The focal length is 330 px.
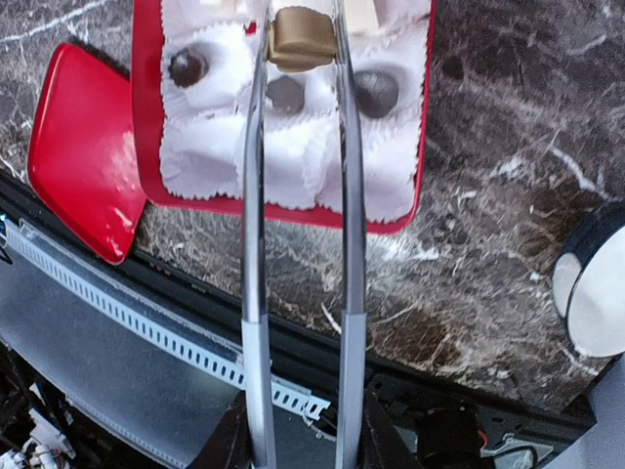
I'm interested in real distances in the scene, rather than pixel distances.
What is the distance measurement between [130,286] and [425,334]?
309 mm

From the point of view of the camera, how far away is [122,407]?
18.74 inches

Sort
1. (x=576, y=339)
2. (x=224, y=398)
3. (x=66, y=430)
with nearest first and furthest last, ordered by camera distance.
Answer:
(x=576, y=339) → (x=224, y=398) → (x=66, y=430)

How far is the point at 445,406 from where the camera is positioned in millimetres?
279

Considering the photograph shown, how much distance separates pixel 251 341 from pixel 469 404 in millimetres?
304

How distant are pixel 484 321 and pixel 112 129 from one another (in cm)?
37.5

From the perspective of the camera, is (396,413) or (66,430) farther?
(66,430)

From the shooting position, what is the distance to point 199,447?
0.450 m

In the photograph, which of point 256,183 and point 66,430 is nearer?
point 256,183

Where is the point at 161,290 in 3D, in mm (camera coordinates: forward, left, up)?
(327, 149, -58)

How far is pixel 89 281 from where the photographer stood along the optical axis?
0.357 m

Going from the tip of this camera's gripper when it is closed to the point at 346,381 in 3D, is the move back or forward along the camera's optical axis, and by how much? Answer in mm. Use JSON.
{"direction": "back", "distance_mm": 22}

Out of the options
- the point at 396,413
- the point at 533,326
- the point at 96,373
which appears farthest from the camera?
the point at 96,373

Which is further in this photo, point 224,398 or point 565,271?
point 224,398

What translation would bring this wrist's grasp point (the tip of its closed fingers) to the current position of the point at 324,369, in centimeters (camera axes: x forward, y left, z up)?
(21.8, -2.1, -8.1)

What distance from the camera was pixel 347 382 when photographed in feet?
0.233

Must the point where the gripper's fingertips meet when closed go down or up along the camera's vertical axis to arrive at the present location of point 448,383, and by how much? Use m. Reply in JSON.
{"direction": "down", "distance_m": 0.095}

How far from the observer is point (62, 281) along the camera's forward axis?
37.9 centimetres

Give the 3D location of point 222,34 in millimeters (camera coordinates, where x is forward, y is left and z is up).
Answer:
(195, 55, 136)

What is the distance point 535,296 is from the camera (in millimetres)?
230

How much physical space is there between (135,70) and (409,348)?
1.015 feet

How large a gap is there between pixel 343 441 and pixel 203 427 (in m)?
0.444

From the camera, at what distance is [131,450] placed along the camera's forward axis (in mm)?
769

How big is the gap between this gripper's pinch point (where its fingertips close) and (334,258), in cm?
17.5

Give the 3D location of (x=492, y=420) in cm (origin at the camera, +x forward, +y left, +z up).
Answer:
(28.6, -20.6, -20.2)

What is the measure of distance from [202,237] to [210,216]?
24 millimetres

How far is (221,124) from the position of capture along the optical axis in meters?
0.224
